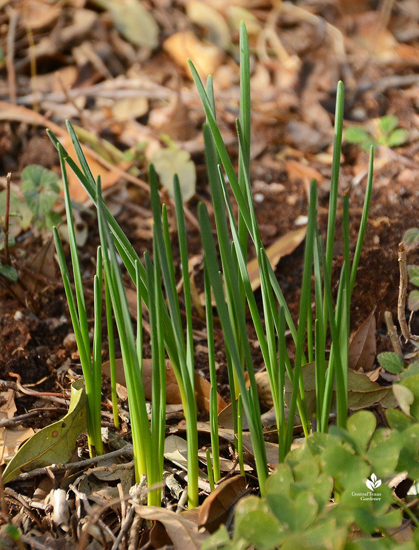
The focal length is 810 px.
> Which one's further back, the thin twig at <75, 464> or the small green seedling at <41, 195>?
small green seedling
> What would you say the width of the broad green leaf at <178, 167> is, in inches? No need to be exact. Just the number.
1
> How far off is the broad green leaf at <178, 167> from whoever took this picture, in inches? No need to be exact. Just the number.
20
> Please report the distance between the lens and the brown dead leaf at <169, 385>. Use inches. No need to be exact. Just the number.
15
